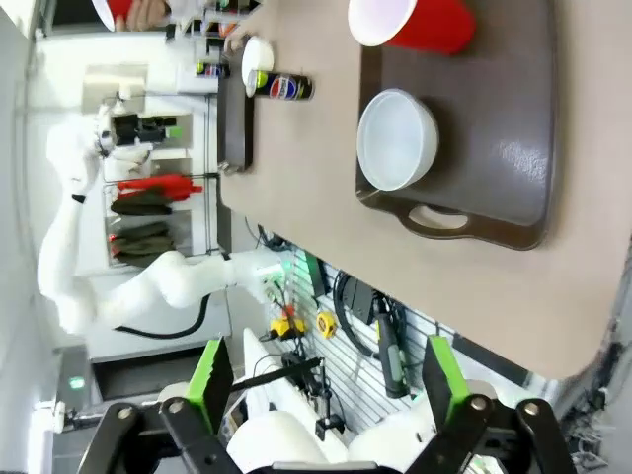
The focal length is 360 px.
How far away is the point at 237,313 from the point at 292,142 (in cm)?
391.8

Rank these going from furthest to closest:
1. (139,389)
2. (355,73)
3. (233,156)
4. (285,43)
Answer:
1. (139,389)
2. (233,156)
3. (285,43)
4. (355,73)

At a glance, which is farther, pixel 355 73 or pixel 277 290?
pixel 277 290

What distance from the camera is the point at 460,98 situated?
0.355 metres

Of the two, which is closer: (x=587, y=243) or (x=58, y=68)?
(x=587, y=243)

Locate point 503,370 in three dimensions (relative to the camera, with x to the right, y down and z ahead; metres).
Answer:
(0.279, 0.192, 0.477)

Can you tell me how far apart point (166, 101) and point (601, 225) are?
3.967 metres

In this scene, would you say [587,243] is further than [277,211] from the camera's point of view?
No

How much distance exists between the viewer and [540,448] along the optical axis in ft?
0.226

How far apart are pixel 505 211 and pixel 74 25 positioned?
13.838 feet

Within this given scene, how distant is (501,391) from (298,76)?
63.3 cm

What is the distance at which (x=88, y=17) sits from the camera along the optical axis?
2.624m

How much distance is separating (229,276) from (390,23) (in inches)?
35.26

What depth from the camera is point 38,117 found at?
2.774 m

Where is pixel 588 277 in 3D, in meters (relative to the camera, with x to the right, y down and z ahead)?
(0.239, 0.029, 0.257)

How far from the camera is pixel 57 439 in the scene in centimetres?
236.3

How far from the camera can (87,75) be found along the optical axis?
288.5 centimetres

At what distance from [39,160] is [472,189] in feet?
13.735

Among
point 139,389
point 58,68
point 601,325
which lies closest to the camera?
point 601,325

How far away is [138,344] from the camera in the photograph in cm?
413.9

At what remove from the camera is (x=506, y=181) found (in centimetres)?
32.5

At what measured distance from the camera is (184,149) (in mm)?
3645

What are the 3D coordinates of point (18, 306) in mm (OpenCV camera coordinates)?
(-3214, 654, 2795)
